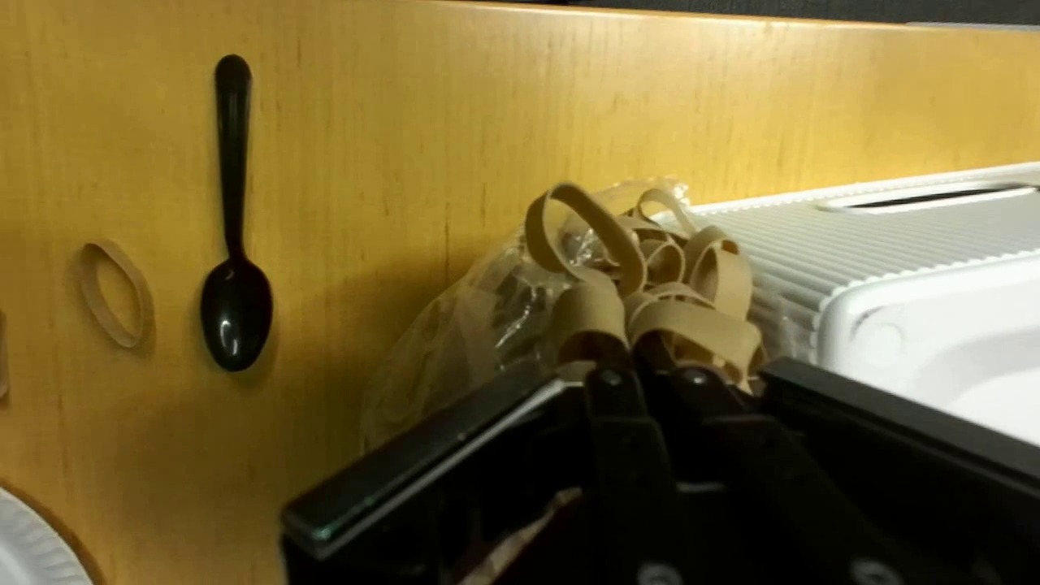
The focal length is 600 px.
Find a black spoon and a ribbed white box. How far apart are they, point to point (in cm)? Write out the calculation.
Black spoon: pixel (236, 317), depth ≈ 29.9 cm
Ribbed white box: pixel (764, 236), depth ≈ 26.5 cm
Offset in the image plane ≈ 25.3 cm
Depth offset = 29.9 − 26.5 = 3.4 cm
Distance = √(offset in the image plane² + depth offset²) = √(25.3² + 3.4²) = 25.5 cm
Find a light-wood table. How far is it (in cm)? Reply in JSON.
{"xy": [325, 106], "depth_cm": 29.9}
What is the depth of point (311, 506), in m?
0.087
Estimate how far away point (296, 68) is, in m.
0.293
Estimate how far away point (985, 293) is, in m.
0.192
